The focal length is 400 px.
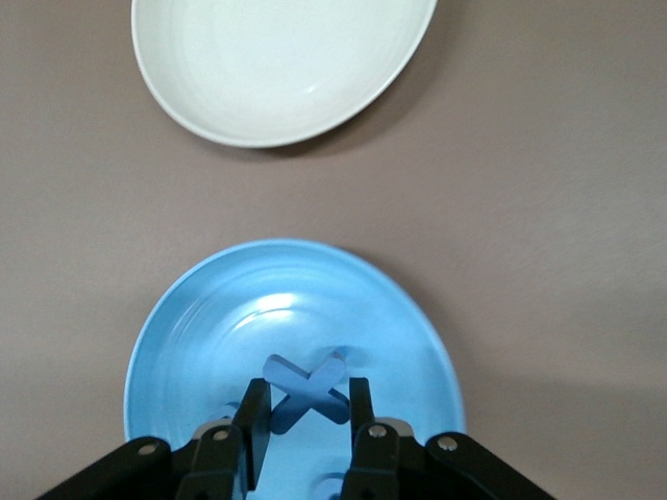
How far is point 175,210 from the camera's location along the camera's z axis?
0.280 m

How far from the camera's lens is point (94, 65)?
30.6 centimetres

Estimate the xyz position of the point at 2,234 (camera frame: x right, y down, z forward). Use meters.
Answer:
(-0.264, -0.013, 0.316)

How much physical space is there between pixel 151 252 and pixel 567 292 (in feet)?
0.866

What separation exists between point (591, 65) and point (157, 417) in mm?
326

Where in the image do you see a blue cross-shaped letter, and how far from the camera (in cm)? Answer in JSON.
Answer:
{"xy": [304, 390], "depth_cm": 14.8}

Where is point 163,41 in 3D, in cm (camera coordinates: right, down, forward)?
(-12.2, -15.0, 28.4)

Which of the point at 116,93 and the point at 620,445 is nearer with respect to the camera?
the point at 620,445

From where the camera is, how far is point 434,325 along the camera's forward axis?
233 mm

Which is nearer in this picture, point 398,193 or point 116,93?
point 398,193

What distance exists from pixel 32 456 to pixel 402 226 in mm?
317

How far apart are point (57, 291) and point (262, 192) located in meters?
0.178

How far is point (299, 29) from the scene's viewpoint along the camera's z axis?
26.7cm

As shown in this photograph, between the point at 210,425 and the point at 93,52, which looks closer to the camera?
the point at 210,425

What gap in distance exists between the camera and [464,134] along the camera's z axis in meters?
0.236

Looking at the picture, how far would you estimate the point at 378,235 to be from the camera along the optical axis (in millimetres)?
244

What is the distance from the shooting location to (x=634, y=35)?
218 mm

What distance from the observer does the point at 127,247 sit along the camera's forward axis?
0.287m
